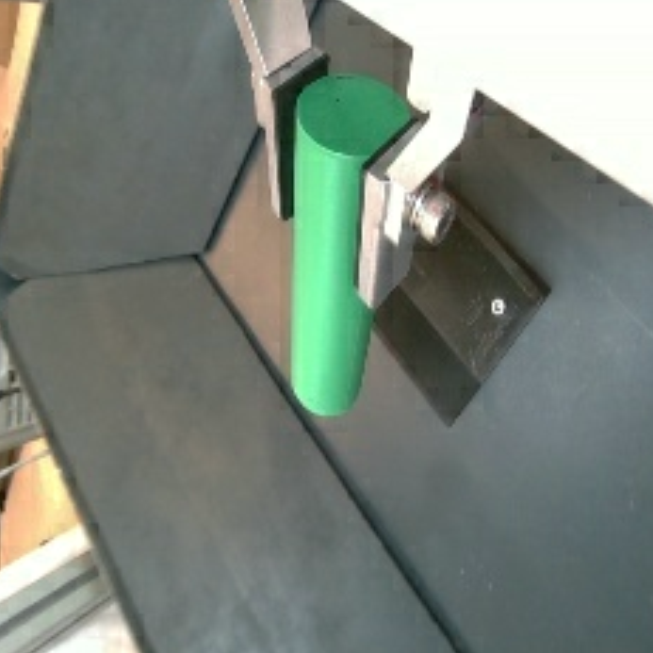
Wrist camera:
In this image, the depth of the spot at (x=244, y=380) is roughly 46.6 cm.
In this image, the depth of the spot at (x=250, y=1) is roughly 11.6 cm.
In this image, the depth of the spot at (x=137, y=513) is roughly 41.5 cm.
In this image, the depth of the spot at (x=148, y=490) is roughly 42.3 cm.
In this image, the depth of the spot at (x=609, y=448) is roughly 32.7 cm.
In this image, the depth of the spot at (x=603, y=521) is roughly 33.3 cm.
